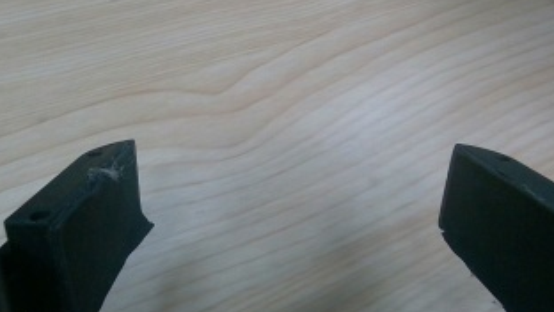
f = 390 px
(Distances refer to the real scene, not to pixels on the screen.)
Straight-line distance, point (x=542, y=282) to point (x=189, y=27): 15.4 centimeters.
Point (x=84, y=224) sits 7.0 centimeters from the camera.
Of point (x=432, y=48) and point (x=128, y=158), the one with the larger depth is point (x=432, y=48).
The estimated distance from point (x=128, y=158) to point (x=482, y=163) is 8.0 centimeters.
